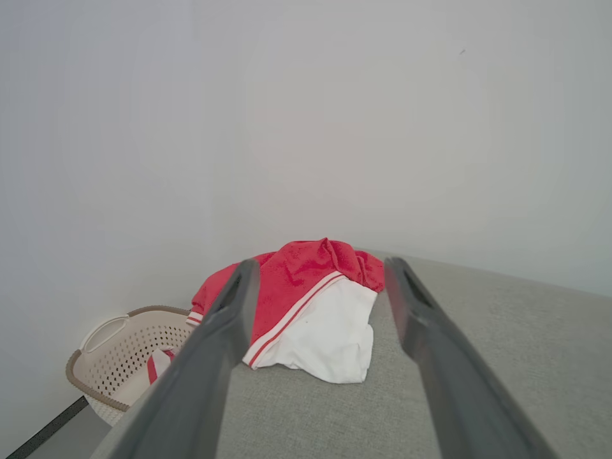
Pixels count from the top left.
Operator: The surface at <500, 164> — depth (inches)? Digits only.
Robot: 22.2
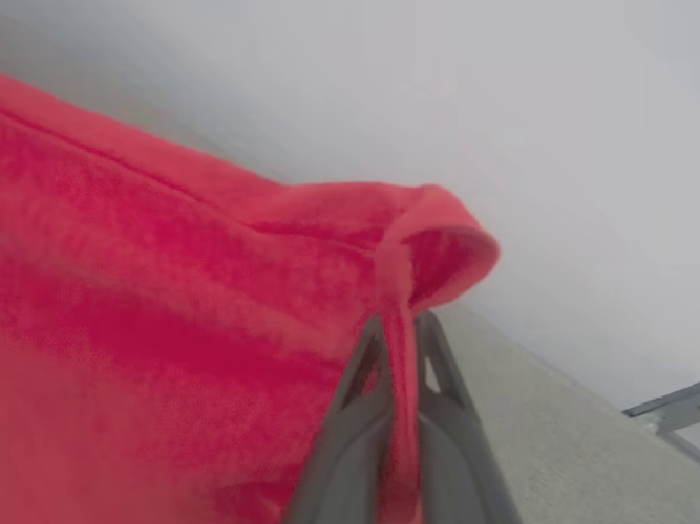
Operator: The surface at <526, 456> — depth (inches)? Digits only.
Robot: 13.6
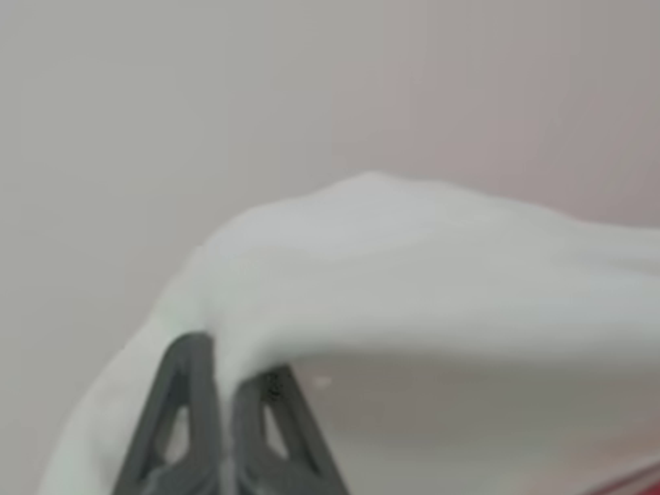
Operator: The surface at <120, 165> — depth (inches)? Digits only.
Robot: 9.6
